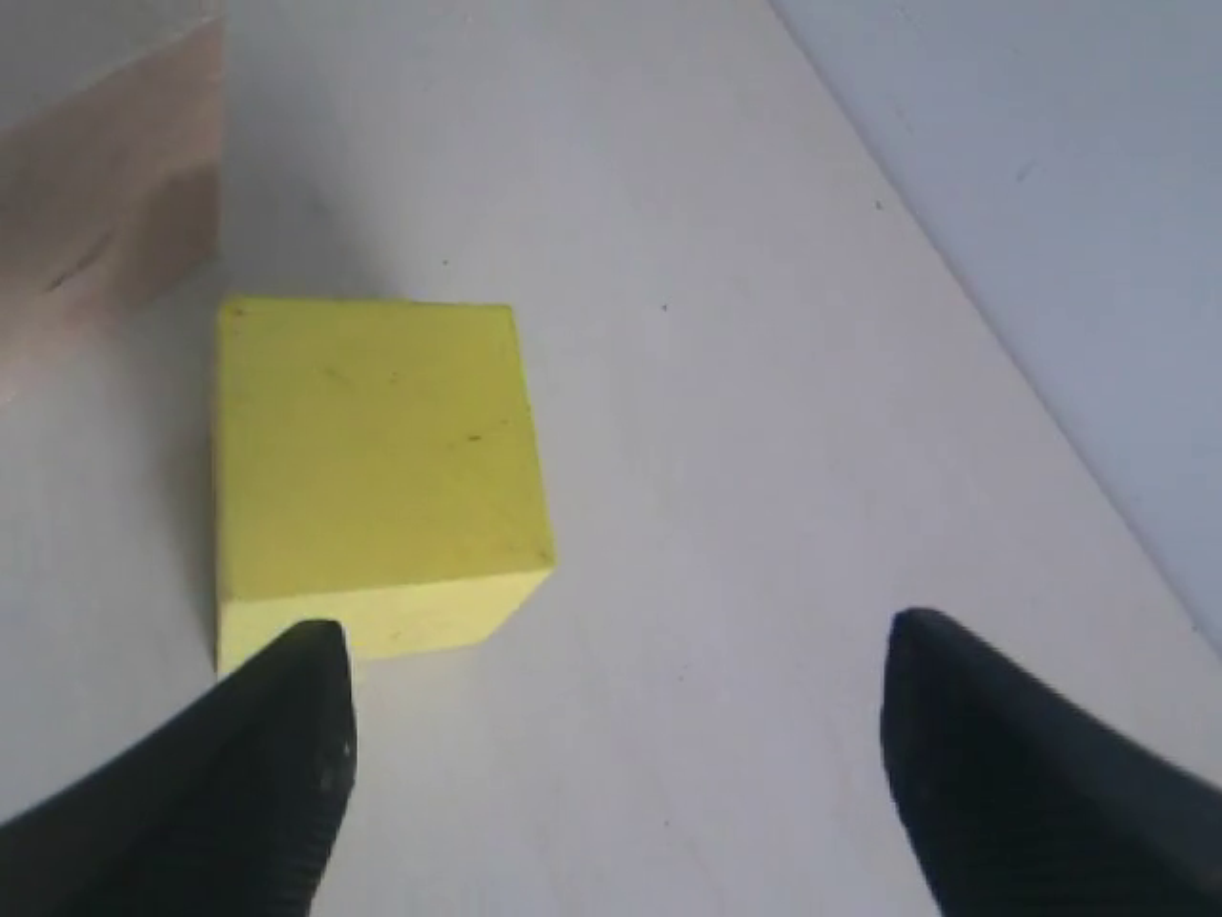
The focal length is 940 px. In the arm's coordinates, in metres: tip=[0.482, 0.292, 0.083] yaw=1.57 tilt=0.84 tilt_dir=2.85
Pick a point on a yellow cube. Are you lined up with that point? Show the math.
Yellow cube: pixel (375, 459)
Going straight down, the gripper lands at: (450, 766)
Error right in the image ≈ -0.031 m
Error up in the image ≈ 0.047 m
Image right, in the arm's axes = (cos(yaw), sin(yaw)) = (cos(1.57), sin(1.57)) = (0.001, 1.000)
Image up, in the arm's axes = (-sin(yaw), cos(yaw)) = (-1.000, 0.001)
Move = error right × image right + error up × image up = -0.031 × (0.001, 1.000) + 0.047 × (-1.000, 0.001) = (-0.047, -0.031) m
New position = tip + move = (0.482, 0.292) + (-0.047, -0.031) = (0.435, 0.261) m
Distance to move = √((-0.047)² + (-0.031)²) = 0.056 m
Lined up (within 0.02 m)? 0.056 ≥ 0.02, so no
